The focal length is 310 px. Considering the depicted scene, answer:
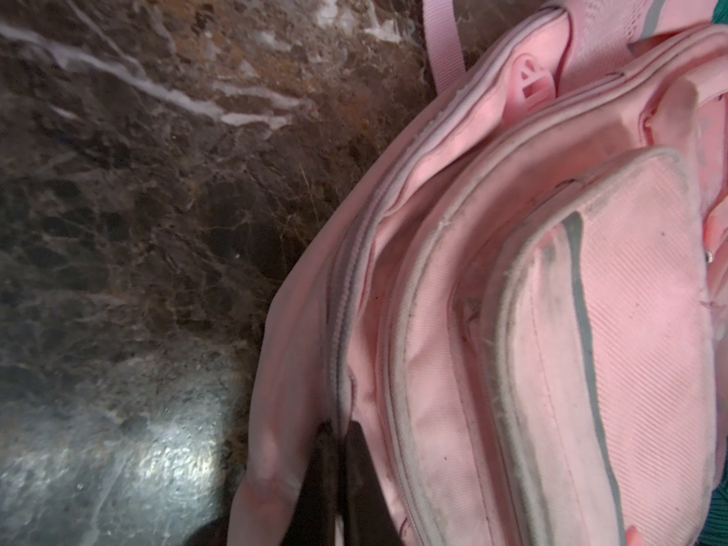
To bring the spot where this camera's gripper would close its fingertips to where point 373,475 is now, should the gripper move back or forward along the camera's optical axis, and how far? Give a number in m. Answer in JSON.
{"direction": "back", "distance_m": 0.023}

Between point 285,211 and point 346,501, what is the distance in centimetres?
9.4

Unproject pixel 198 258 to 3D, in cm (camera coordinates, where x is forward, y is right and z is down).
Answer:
(10.8, -6.1, -0.5)

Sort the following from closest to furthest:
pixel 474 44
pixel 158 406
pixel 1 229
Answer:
pixel 1 229, pixel 158 406, pixel 474 44

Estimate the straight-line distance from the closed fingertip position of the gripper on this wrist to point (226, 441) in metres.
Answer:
0.055

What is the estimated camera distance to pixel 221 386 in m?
0.117

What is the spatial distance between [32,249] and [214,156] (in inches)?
2.36

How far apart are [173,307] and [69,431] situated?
1.84 inches

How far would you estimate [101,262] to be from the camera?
3.62 inches

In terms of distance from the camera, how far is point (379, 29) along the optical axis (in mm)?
138

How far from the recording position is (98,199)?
0.090 metres

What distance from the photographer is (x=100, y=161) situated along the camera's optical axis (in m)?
0.089

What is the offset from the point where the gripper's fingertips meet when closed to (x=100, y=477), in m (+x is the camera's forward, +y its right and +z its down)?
(0.003, -0.081, 0.017)

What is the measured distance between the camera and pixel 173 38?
3.77 inches

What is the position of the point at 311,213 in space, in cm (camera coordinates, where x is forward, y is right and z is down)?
(13.0, -2.3, -2.4)

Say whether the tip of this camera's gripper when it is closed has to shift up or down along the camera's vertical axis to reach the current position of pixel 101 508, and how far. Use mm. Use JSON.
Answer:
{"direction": "down", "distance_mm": 28}

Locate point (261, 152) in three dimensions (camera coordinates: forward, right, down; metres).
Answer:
(0.115, -0.040, -0.044)

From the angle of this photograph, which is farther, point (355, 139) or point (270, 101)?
point (355, 139)

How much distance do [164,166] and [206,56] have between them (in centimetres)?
4.0

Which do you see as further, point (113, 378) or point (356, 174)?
point (356, 174)

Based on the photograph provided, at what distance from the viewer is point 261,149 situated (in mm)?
115

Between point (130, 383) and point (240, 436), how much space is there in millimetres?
46

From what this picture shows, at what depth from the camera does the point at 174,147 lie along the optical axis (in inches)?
3.91

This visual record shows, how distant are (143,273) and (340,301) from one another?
0.068 meters

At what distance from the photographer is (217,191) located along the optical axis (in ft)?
0.356

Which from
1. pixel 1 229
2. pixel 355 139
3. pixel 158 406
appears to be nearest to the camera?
pixel 1 229

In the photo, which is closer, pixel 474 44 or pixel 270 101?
pixel 270 101
